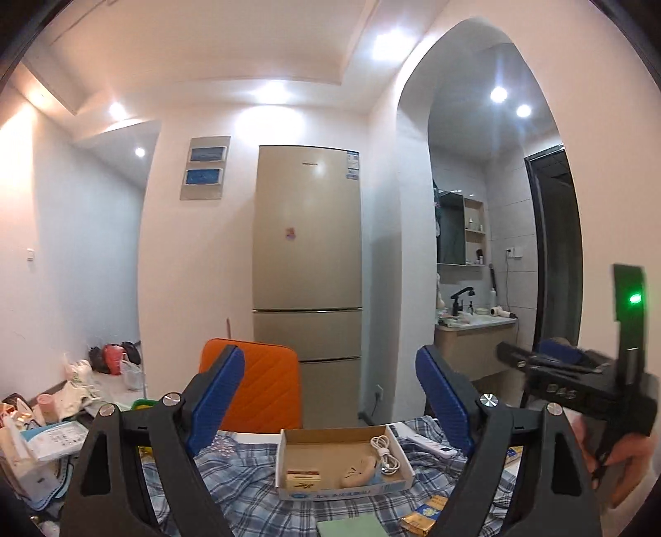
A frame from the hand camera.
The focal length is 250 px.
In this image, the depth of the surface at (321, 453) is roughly 1.5ft.
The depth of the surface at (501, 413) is 0.2ft.
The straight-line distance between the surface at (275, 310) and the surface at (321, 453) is 2.5ft.
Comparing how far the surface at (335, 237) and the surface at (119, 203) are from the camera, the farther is the surface at (119, 203).
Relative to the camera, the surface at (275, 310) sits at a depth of 3.8ft.
